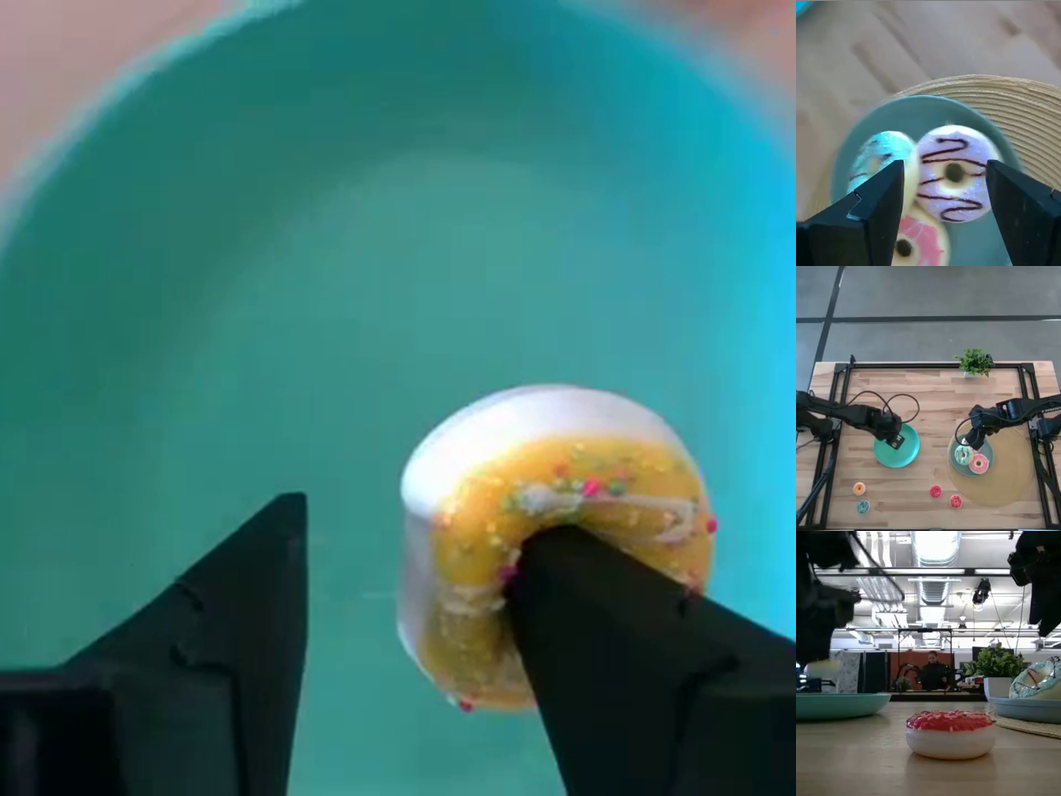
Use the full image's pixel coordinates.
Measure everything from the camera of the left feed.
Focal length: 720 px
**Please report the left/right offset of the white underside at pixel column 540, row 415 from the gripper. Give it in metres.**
0.014 right

